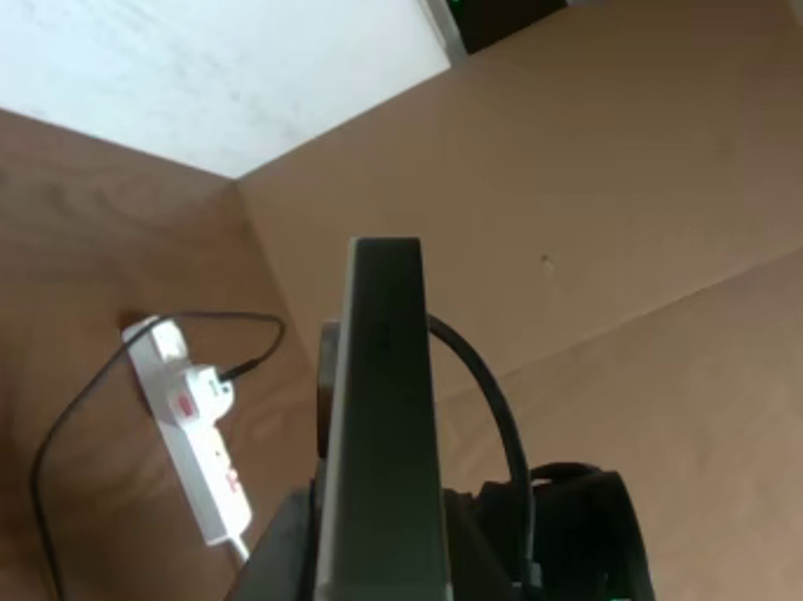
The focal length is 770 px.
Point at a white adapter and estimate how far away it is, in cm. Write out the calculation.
Pixel: (189, 397)
Edge pixels: (159, 322), (245, 530)
Span in the image = sqrt((245 - 159)^2 + (530 - 322)^2) = 225 px
Actual span: about 20.4 cm
Distance from the camera = focal length * actual span / span in the image = 770 * 20.4 / 225 = 69.8 cm
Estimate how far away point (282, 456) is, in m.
0.88
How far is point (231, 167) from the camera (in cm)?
106.7
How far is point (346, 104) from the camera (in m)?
1.02
